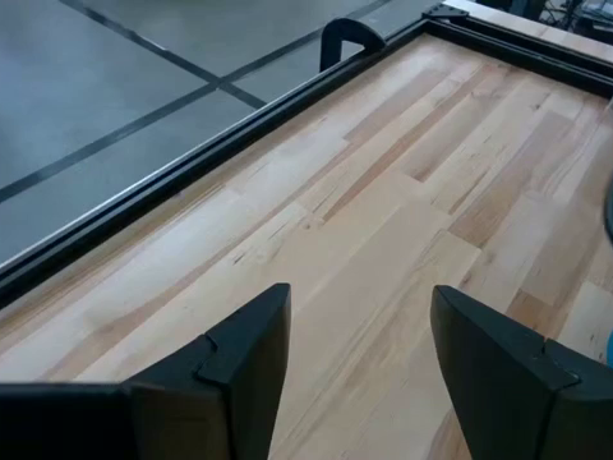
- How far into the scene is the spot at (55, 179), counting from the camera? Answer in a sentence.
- From the viewpoint of this photo, the spot at (55, 179) is 171.8 centimeters away.
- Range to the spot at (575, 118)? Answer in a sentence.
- The image puts the spot at (575, 118) at a depth of 52.5 centimeters.
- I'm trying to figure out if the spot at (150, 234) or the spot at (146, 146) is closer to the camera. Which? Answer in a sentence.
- Of the spot at (150, 234) and the spot at (146, 146), the shallower in depth is the spot at (150, 234).
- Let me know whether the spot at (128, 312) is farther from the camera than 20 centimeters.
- yes
